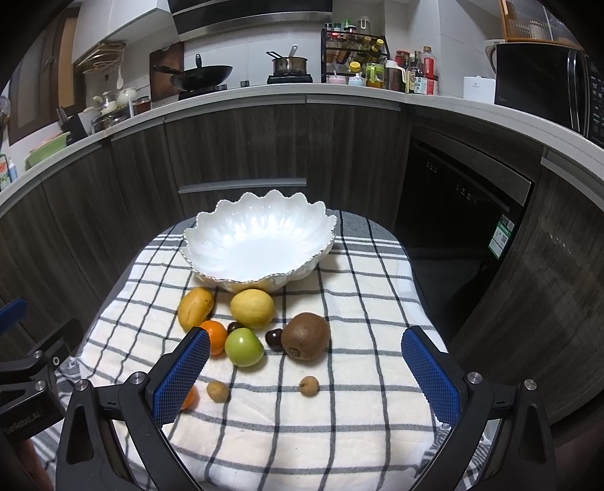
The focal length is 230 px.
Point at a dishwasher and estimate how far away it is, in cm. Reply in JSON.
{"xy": [464, 211], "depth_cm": 46.9}
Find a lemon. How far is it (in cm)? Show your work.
Pixel: (252, 308)
Opposite edges: (234, 295), (271, 320)
Apparent size = √((271 - 234)² + (320 - 295)²) = 45 px
Real size ≈ 6.0 cm
Distance from the camera = focal length × real size / apparent size = 230 × 6.0 / 45 = 30.7 cm
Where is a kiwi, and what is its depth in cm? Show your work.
Pixel: (305, 336)
Opposite edges: (289, 356), (323, 318)
Apparent size = √((323 - 289)² + (356 - 318)²) = 51 px
Real size ≈ 6.2 cm
Distance from the camera = focal length × real size / apparent size = 230 × 6.2 / 51 = 28.0 cm
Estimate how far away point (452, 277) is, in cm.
54.6
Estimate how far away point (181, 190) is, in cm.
91.3
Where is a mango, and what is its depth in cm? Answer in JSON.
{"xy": [196, 306], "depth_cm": 30.8}
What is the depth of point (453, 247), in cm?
53.5
